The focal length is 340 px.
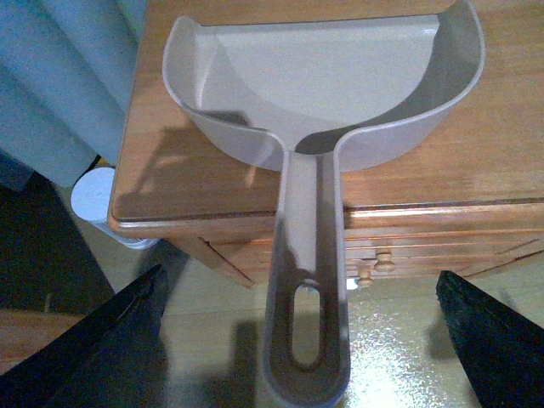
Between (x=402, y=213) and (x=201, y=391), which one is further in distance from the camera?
(x=201, y=391)

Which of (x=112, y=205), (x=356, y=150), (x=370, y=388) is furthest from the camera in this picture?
(x=370, y=388)

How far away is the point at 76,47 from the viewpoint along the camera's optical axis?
17.07 inches

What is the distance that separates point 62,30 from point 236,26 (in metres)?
0.256

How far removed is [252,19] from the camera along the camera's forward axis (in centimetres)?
31.0

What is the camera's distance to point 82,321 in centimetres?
7.5

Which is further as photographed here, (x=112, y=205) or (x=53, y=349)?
(x=112, y=205)

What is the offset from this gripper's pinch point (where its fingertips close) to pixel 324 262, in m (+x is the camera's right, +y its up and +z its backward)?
(0.015, -0.003, -0.051)

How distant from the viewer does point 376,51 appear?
0.922ft

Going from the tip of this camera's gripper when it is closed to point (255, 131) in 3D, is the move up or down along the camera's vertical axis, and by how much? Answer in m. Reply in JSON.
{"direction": "up", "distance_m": 0.064}

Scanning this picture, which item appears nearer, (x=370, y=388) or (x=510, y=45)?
(x=510, y=45)

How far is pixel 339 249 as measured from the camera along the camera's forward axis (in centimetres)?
14.0

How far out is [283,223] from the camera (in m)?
0.157

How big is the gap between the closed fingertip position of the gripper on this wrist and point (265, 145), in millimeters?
118

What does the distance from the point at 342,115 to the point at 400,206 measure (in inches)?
3.30

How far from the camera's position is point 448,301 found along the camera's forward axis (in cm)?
9.6

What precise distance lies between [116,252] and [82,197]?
7.69 inches

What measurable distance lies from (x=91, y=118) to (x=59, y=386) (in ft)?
2.018

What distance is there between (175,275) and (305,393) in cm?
67.8

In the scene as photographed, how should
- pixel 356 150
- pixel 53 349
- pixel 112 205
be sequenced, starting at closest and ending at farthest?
pixel 53 349 → pixel 356 150 → pixel 112 205

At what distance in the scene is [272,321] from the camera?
5.02 inches

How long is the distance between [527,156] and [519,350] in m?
0.215

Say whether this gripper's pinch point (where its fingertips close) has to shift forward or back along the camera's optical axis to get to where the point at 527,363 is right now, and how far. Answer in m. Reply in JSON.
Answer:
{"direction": "back", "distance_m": 0.032}

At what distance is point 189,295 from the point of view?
726 mm

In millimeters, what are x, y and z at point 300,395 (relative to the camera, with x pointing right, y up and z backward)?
(10, -62, -111)

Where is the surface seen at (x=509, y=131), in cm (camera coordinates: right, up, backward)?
(17.1, 5.6, -24.2)

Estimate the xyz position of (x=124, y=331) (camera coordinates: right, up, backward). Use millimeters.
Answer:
(-34, -28, -77)
